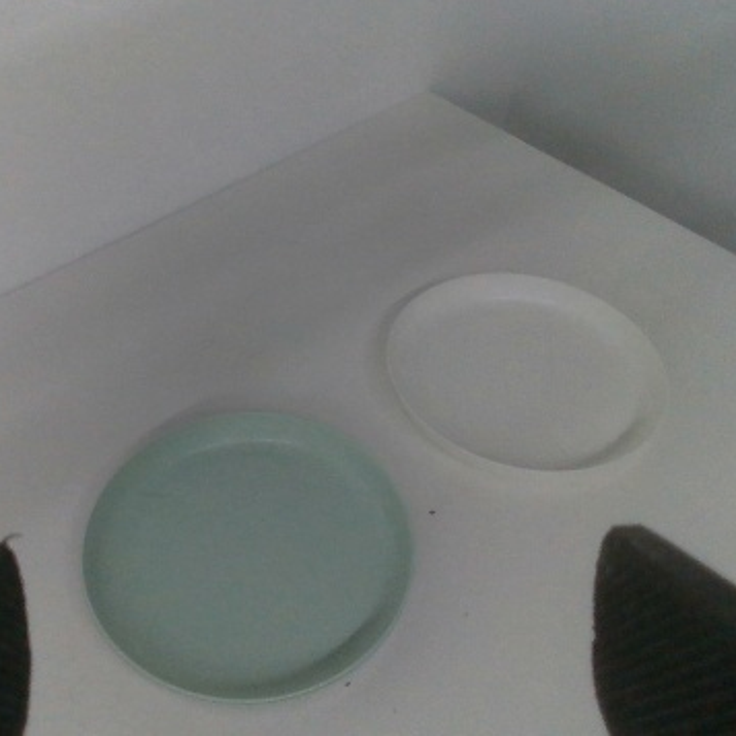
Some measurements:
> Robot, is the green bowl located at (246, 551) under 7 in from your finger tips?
no
